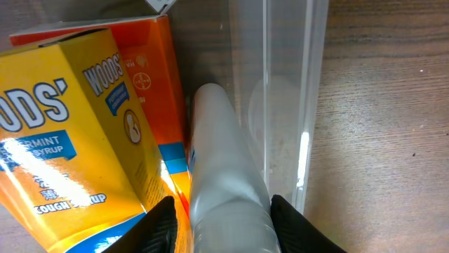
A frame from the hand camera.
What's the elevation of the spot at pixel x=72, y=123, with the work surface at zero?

8 cm

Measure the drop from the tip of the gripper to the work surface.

9 cm

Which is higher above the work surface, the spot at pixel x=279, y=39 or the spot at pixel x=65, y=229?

the spot at pixel x=65, y=229

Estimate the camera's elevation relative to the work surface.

16 cm

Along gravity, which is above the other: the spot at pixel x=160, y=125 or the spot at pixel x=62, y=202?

the spot at pixel x=62, y=202

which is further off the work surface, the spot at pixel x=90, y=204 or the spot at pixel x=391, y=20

the spot at pixel x=90, y=204

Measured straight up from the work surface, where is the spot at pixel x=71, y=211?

9 cm

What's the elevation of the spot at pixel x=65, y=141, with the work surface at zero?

8 cm

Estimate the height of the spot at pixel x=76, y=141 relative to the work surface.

8 cm

